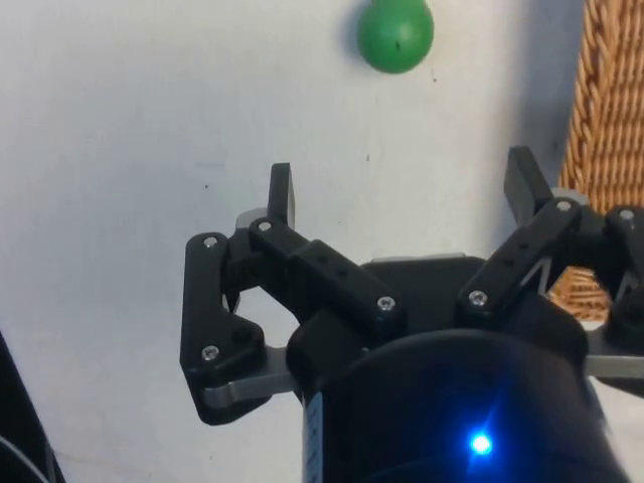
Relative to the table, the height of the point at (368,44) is 35 millimetres.
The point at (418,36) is 40 millimetres above the table.
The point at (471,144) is 0 millimetres above the table.
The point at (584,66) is 57 millimetres above the table.
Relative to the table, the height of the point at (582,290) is 47 millimetres.
